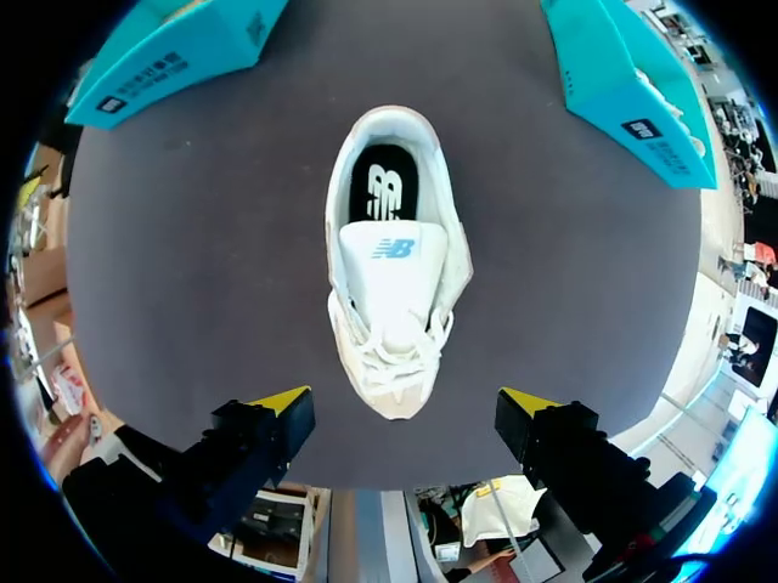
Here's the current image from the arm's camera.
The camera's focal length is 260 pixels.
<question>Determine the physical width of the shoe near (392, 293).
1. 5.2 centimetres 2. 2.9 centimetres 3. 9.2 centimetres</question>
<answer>3</answer>
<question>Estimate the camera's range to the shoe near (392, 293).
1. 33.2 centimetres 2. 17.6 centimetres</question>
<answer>2</answer>
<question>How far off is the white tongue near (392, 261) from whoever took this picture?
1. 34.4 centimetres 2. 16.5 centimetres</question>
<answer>2</answer>
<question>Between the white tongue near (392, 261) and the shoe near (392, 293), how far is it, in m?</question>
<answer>0.023 metres</answer>
